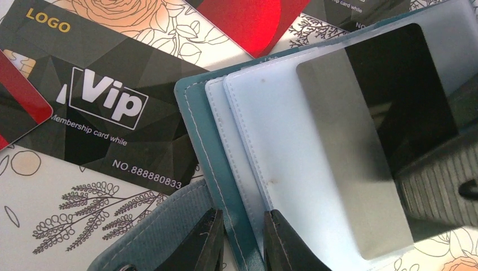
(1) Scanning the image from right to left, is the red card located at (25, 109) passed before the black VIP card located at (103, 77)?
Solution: No.
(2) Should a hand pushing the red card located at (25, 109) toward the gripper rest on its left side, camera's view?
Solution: Yes.
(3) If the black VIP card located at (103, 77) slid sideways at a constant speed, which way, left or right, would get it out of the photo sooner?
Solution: Left.
